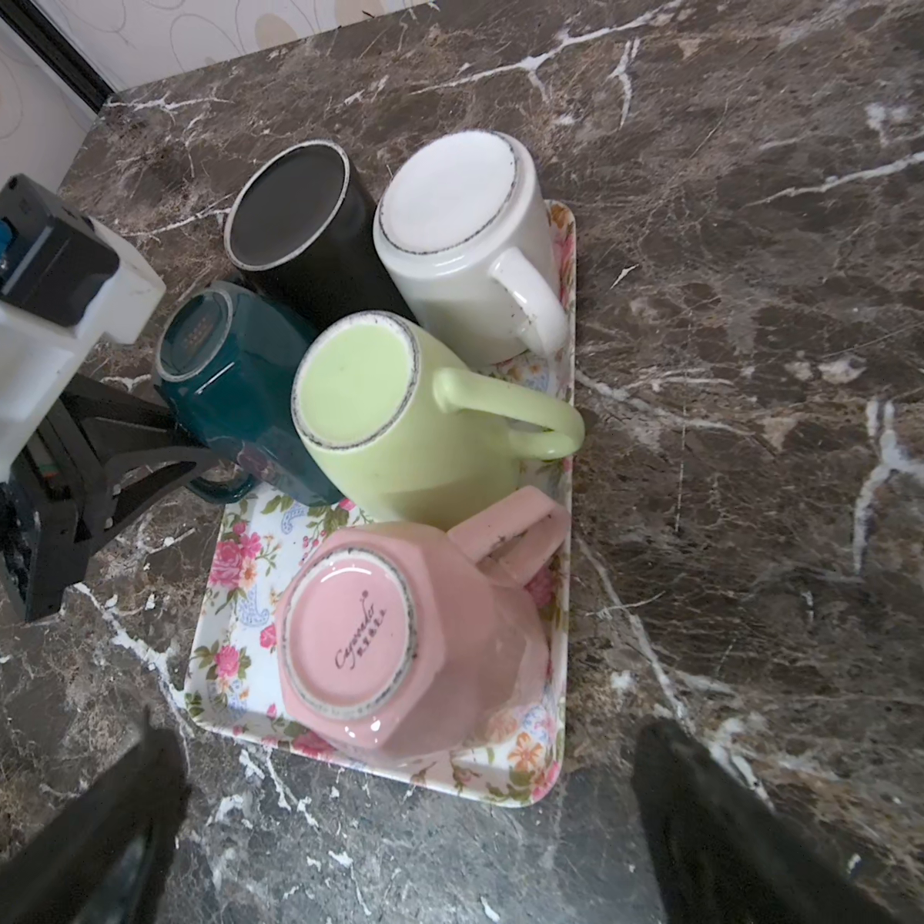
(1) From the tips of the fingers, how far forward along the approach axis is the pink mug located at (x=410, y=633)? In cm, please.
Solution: 4.9 cm
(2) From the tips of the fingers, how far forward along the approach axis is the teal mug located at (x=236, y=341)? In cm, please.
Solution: 16.6 cm
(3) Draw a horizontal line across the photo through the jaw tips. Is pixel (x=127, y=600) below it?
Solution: no
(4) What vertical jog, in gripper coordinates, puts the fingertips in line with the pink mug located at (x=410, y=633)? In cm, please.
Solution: 2.0 cm down
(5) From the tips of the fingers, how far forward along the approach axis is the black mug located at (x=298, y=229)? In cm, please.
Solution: 21.4 cm
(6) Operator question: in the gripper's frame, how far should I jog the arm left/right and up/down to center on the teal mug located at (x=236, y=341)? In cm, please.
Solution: 8.0 cm left, 2.8 cm up
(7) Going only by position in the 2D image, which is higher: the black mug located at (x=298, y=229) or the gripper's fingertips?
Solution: the black mug located at (x=298, y=229)
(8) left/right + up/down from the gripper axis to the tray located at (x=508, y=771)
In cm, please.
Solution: 4.1 cm right, 12.7 cm down
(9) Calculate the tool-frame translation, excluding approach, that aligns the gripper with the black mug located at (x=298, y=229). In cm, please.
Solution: 5.8 cm left, 6.8 cm up
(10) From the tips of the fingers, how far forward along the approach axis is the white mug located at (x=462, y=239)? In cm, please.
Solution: 18.4 cm
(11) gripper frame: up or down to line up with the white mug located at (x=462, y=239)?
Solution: up
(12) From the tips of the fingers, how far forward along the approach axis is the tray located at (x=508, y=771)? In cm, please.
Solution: 8.3 cm
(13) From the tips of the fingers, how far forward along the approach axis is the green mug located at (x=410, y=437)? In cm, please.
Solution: 11.5 cm
